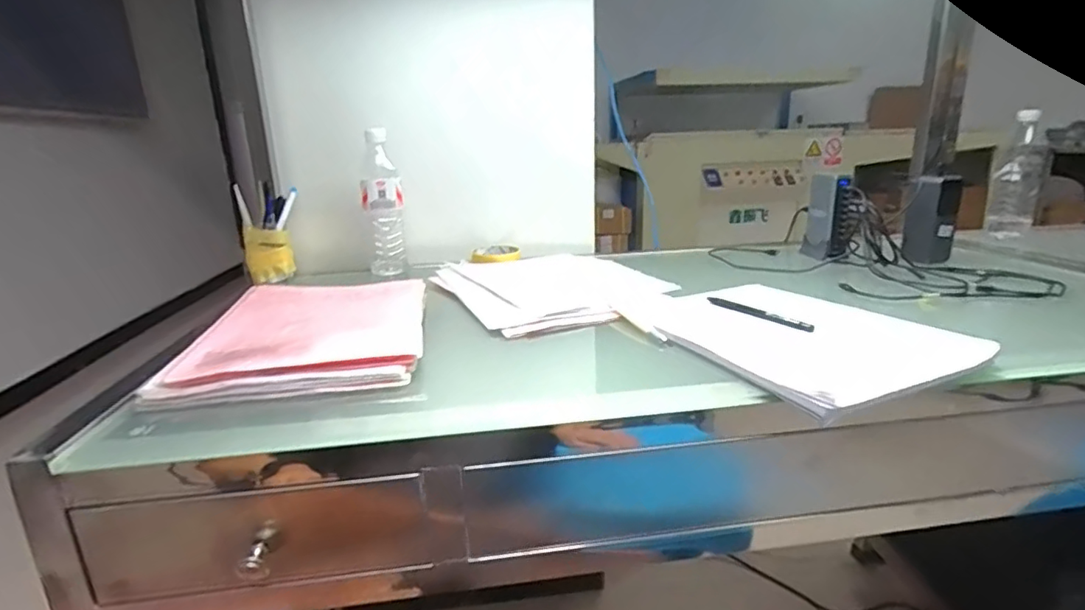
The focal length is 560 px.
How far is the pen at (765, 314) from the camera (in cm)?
63.4
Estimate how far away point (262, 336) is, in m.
0.618
